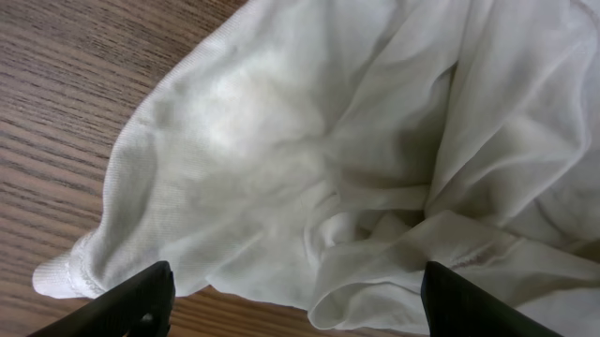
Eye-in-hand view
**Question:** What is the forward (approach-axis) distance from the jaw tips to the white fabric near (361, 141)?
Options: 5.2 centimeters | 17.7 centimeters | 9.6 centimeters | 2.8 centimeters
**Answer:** 2.8 centimeters

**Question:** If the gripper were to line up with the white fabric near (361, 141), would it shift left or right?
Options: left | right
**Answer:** right

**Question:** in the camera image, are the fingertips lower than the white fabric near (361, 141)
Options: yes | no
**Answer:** yes

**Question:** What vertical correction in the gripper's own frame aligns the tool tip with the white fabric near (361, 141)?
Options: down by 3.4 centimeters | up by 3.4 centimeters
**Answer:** up by 3.4 centimeters

